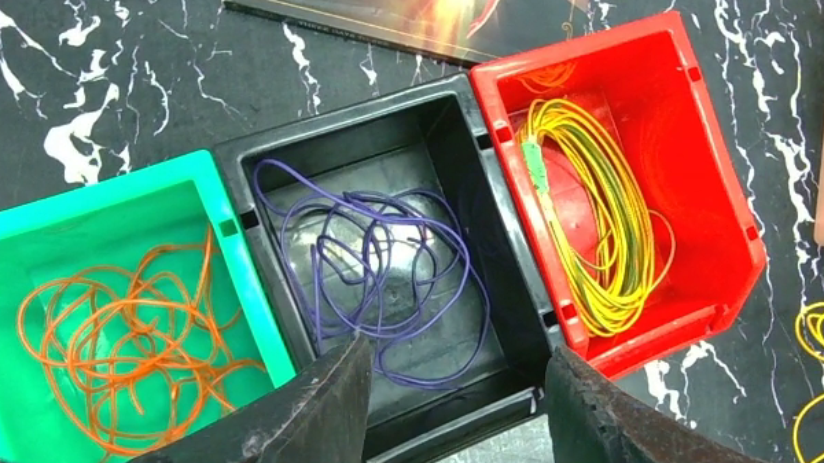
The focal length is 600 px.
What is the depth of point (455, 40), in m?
0.35
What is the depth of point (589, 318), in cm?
31.1
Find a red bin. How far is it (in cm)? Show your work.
Position in the image: (625, 69)
Edges: (572, 40), (683, 346)
Apparent size = sqrt((683 - 572)^2 + (346 - 40)^2) = 326 px
True size: about 17.9 cm
Distance = focal length * true size / apparent size = 600 * 17.9 / 326 = 32.9 cm
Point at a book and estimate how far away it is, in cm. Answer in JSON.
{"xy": [467, 3], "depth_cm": 35.2}
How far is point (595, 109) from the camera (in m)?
0.37
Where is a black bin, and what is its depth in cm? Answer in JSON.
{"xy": [334, 143], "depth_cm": 28.4}
